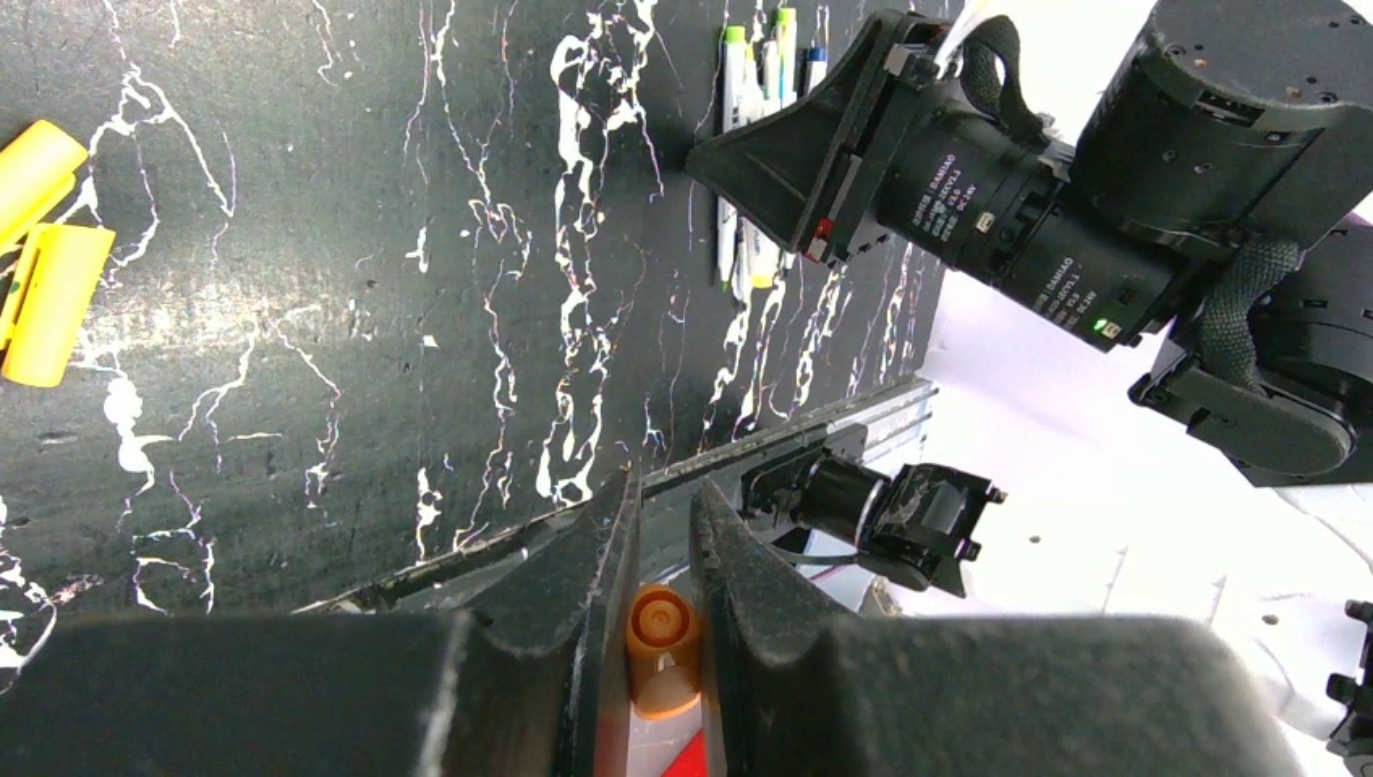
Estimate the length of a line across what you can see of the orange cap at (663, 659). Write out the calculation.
Actual size ≈ 2.0 cm
Edge pixels: (663, 586), (663, 717)
Size in pixels = 717 − 586 = 131 px
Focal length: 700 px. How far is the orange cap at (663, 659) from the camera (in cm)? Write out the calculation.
Depth = focal length × actual size / size in pixels = 700 × 2.0 / 131 = 10.7 cm
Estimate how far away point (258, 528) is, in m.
0.234
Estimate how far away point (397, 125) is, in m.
0.231
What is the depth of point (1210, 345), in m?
0.223
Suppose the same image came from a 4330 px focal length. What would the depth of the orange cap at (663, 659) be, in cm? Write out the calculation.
Depth = focal length × actual size / size in pixels = 4330 × 2.0 / 131 = 66.1 cm
